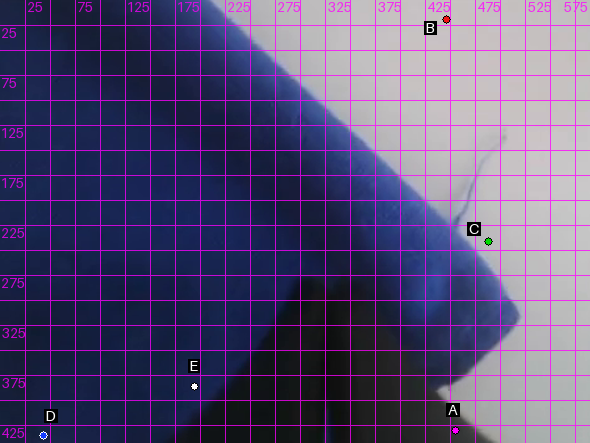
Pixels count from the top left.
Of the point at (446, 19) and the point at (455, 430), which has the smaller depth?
the point at (455, 430)
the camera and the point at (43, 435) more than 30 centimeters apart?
no
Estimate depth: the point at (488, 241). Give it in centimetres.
around 15.9 centimeters
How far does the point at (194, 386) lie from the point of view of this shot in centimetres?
around 14.4 centimeters
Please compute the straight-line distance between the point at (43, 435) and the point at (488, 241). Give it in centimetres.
around 11.4 centimeters
